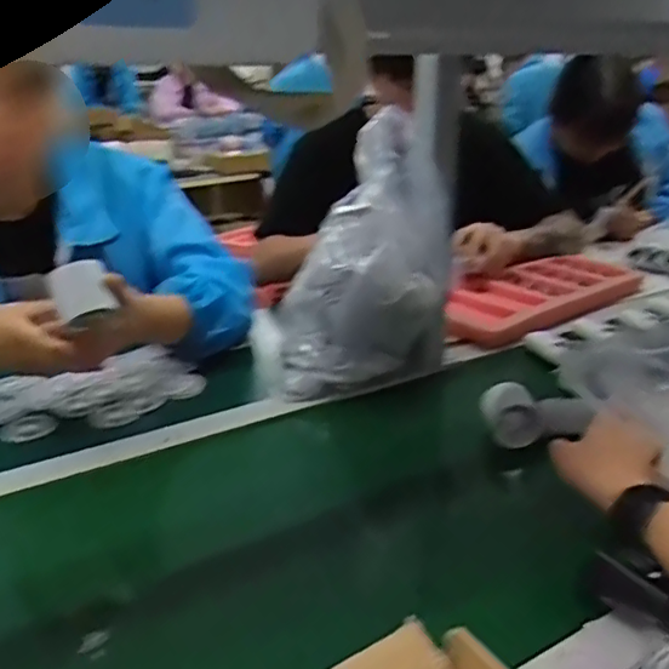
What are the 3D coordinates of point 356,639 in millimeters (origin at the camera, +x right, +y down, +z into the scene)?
(27, 364, 818)

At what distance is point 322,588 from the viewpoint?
2.709 feet

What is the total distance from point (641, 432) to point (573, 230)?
82.2 cm

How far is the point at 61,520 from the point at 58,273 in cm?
37.0

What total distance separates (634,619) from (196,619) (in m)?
0.522

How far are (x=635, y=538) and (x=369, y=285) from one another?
39.1 cm

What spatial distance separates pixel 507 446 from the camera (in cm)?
73.8

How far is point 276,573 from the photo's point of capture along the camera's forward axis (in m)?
0.825

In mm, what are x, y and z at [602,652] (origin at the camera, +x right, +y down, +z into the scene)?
(188, 222, 479)

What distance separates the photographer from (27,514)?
0.872 metres

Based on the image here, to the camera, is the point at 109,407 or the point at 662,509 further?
the point at 109,407

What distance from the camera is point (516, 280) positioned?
3.807 ft

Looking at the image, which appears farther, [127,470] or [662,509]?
[127,470]

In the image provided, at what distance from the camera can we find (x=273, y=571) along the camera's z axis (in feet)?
2.709

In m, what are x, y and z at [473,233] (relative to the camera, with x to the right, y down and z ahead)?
(0.230, -0.168, 1.136)

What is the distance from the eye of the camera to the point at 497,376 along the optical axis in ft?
3.131

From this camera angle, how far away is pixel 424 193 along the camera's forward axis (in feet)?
2.688

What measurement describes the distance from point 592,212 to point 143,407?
1.240 meters

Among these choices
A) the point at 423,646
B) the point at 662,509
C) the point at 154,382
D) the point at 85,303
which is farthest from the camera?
the point at 154,382

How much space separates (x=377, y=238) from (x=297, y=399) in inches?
8.59

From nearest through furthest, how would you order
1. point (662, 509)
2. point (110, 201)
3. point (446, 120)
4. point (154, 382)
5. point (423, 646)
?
point (423, 646), point (662, 509), point (446, 120), point (154, 382), point (110, 201)

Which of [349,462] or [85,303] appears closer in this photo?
[85,303]

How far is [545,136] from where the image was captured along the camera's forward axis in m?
1.523
